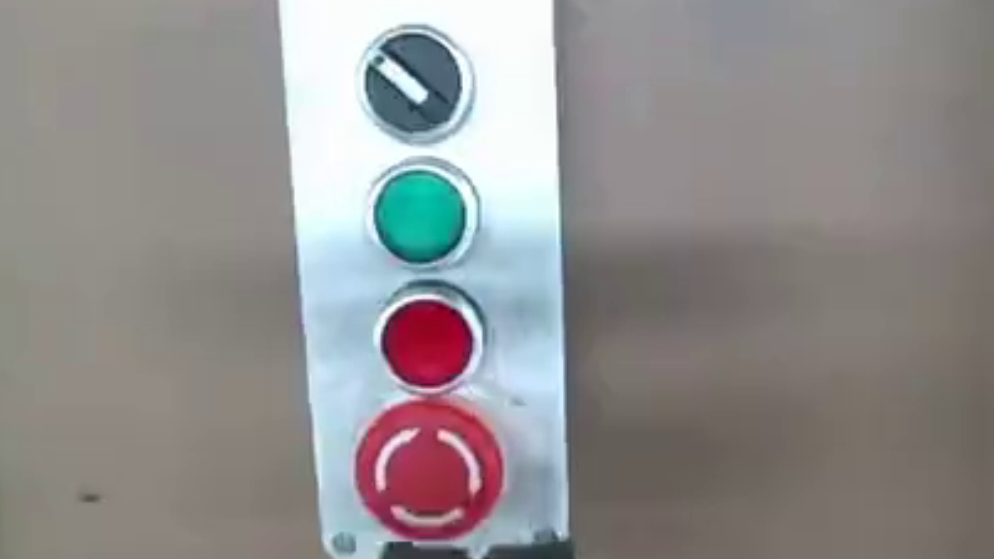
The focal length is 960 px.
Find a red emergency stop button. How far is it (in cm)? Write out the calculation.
Pixel: (429, 471)
Edge pixels: (354, 468), (503, 468)
Size in pixels = 503 − 354 = 149 px
Real size ≈ 3.8 cm
Distance from the camera = focal length × real size / size in pixels = 960 × 3.8 / 149 = 24.5 cm
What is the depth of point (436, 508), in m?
0.249
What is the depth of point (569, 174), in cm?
31.9
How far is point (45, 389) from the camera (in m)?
0.337
